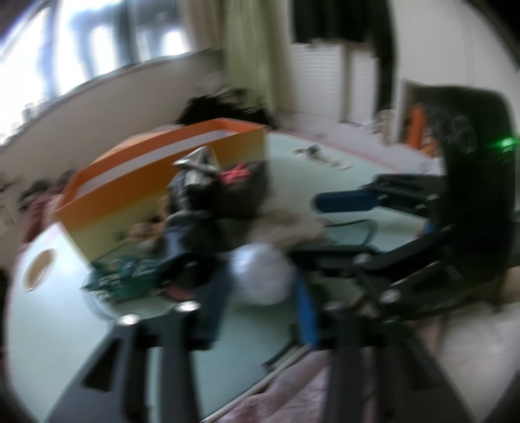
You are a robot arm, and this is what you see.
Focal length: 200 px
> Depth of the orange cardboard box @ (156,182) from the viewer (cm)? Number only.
15.9
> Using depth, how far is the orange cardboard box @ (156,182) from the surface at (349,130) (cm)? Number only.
99.2
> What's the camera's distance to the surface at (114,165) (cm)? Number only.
22.0
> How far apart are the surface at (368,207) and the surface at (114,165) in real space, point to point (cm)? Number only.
31.4
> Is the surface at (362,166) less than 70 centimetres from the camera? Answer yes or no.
Yes.
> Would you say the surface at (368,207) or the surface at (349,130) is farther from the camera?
surface at (349,130)
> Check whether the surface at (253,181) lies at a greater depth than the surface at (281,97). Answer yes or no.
No.
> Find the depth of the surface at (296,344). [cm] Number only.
9.9
